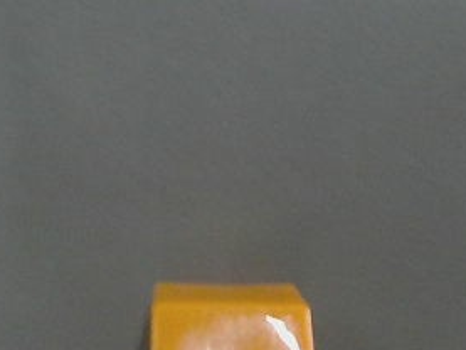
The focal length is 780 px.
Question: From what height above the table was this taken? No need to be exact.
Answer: 18 cm

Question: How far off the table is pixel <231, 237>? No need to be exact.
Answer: 0 cm

